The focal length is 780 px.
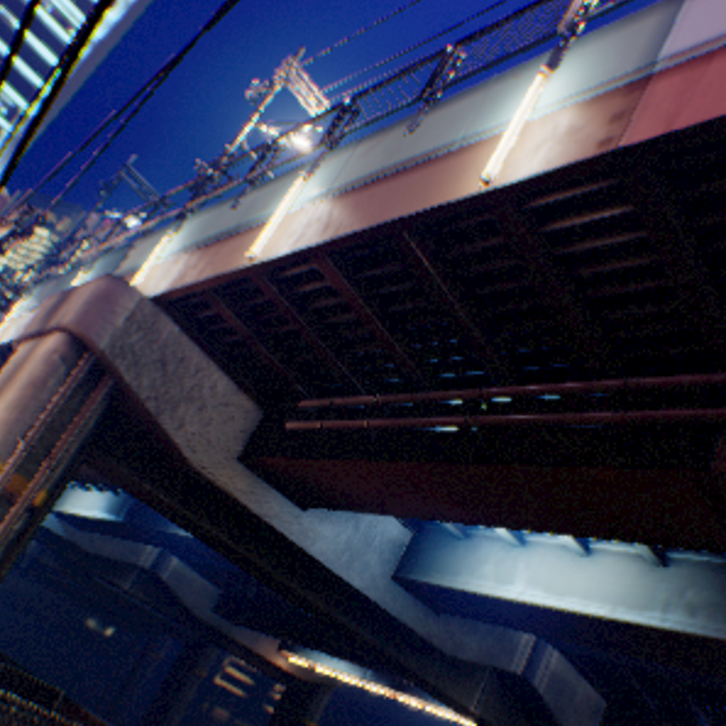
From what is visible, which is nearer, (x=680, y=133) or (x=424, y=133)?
(x=680, y=133)

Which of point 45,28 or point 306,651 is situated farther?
point 45,28

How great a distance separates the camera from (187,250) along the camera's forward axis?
16.5 metres

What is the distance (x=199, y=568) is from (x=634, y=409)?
38.2 m

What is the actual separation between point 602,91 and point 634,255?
5.99 ft

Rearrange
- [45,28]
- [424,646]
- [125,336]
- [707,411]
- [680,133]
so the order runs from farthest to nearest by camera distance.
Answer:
[45,28] → [424,646] → [125,336] → [707,411] → [680,133]

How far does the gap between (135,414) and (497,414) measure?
7.97 metres

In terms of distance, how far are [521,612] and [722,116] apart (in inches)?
492

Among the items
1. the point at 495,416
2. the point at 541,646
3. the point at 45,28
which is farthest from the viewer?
the point at 45,28

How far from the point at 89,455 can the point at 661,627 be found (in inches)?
477

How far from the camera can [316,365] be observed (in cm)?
1559

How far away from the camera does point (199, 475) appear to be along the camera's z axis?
54.1 feet

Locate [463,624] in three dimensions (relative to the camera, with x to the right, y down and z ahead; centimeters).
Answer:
(281, 737, 2095)

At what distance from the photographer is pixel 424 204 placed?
1024cm

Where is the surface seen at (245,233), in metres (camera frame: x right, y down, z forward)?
(-2.08, -2.20, 14.57)

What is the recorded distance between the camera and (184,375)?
16.3 metres

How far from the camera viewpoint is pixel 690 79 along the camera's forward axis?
7.97m

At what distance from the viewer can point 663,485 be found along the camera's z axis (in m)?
9.66

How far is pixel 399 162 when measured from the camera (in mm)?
11627

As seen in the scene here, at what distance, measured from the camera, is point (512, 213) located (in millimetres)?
9426

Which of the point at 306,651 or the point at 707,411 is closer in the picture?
the point at 707,411

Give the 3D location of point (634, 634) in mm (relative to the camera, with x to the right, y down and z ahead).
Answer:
(5383, 5406, 14700)

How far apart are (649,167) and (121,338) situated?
10.7m
